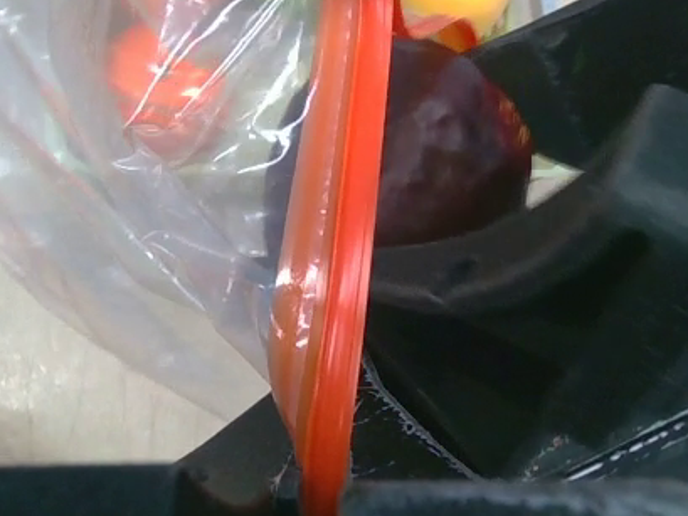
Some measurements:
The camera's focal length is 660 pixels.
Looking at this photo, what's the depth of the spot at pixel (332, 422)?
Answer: About 3.0 in.
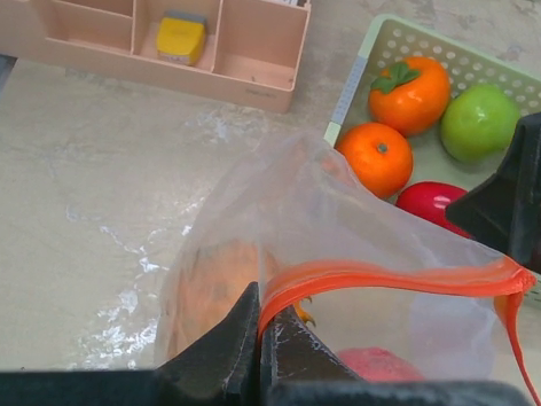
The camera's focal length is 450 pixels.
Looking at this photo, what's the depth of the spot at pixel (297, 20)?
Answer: About 17.1 in.
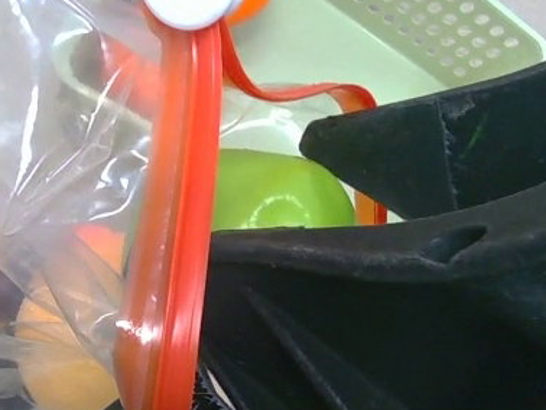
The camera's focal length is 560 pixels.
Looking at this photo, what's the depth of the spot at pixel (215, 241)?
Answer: About 4.4 in.
